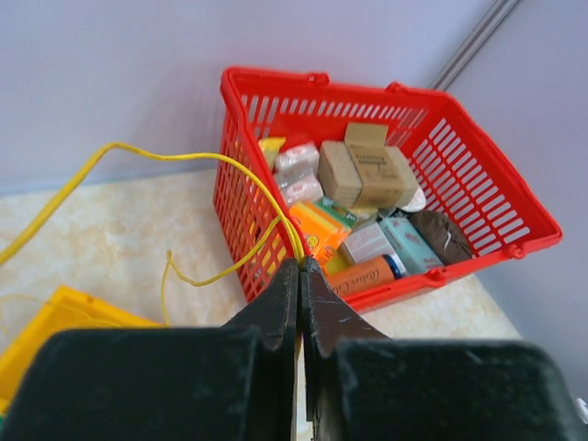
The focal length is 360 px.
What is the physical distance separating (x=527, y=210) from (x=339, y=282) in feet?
1.072

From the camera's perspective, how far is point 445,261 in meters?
0.568

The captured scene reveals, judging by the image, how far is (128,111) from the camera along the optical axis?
48.9 cm

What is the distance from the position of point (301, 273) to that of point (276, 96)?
0.405m

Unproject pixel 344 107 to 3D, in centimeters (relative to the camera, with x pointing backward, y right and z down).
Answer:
(-55.6, 7.2, -17.5)

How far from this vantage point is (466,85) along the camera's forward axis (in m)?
0.769

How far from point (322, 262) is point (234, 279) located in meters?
0.140

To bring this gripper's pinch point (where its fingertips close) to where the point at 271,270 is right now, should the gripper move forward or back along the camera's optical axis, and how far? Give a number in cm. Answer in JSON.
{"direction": "forward", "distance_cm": 26.8}

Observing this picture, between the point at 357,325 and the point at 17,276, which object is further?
the point at 17,276

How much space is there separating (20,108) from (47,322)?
250mm

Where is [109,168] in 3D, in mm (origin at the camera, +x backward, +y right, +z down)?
(-554, -293, -82)

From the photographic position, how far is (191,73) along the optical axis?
1.599 ft

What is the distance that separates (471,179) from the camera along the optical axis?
623 millimetres

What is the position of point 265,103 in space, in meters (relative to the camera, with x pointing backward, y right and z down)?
(-0.491, -0.045, -0.161)

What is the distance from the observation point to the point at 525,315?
0.763m

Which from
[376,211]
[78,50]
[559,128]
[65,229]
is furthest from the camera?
[559,128]

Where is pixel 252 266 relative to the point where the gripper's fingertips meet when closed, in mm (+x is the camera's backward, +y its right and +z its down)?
(-327, -63, 41)

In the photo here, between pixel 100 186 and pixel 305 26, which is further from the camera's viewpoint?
pixel 100 186

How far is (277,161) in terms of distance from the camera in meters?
0.562

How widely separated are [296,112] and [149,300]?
0.332m

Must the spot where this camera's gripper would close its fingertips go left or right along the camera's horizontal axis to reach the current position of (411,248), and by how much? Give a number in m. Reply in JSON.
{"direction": "right", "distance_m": 0.169}

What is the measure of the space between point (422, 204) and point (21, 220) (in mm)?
619

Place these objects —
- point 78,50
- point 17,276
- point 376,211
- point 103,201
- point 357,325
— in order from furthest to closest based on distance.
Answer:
1. point 376,211
2. point 103,201
3. point 17,276
4. point 78,50
5. point 357,325

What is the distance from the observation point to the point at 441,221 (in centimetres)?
57.7

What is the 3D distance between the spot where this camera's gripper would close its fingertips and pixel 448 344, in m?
0.117

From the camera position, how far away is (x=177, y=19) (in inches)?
16.41

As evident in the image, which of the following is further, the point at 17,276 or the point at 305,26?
the point at 305,26
